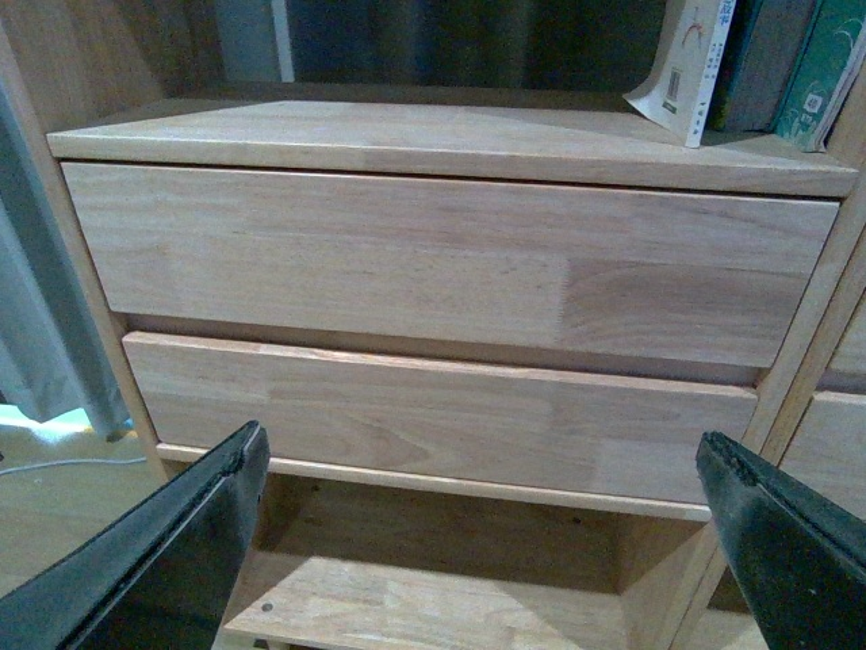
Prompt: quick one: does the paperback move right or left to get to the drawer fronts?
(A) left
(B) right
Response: A

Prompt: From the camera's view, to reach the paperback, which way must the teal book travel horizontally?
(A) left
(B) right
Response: A

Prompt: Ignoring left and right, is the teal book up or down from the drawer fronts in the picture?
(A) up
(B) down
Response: A

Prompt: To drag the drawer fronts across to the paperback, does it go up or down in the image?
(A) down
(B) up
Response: B

